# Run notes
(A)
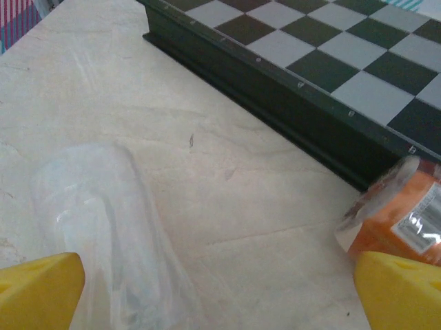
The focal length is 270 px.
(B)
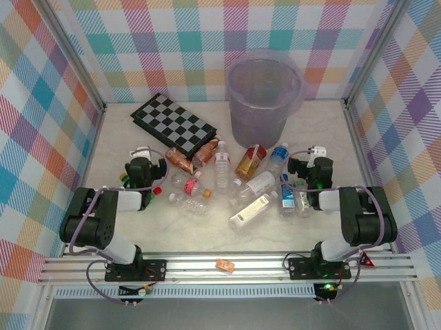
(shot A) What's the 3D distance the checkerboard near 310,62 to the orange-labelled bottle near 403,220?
0.139 m
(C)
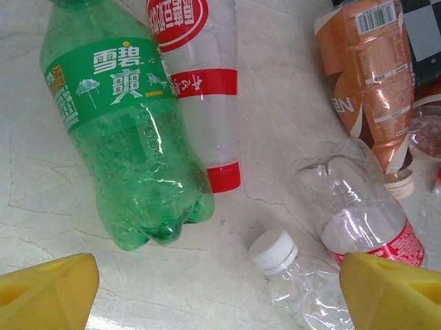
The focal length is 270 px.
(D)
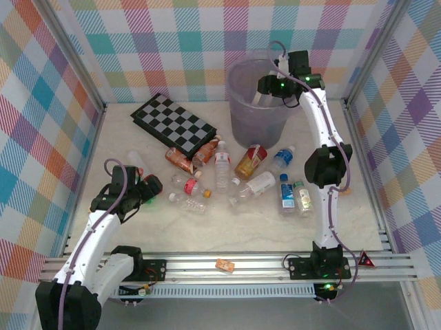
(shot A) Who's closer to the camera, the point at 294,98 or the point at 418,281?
the point at 418,281
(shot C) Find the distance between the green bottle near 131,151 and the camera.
0.125 m
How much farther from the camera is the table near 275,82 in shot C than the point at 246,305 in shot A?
0.081 m
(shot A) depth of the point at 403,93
0.181 m
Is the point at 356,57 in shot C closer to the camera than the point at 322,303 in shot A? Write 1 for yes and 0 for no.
0
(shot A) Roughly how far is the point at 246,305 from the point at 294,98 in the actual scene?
0.133 m
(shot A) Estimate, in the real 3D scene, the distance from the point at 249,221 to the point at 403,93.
0.136 m
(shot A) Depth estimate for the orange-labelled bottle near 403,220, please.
0.106 m
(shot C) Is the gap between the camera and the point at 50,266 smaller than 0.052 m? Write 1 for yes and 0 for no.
0
